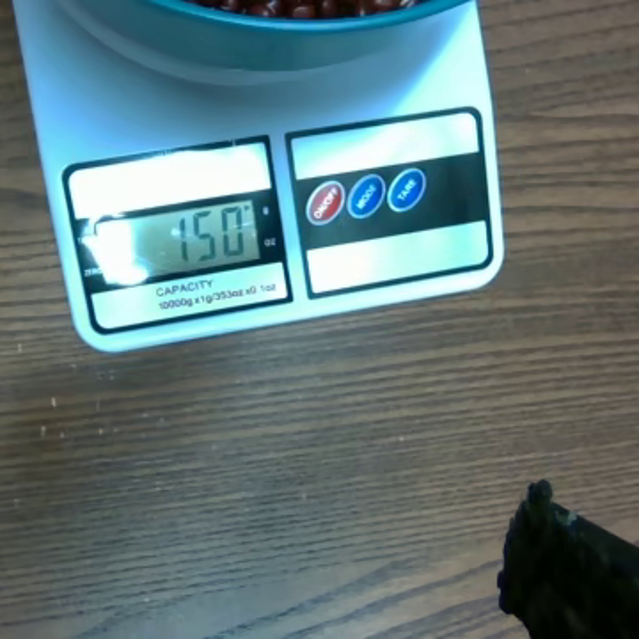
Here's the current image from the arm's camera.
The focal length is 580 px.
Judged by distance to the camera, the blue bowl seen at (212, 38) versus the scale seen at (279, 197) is closer.
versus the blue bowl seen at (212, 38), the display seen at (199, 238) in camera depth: farther
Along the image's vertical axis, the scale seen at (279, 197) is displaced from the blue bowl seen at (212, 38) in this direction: down.
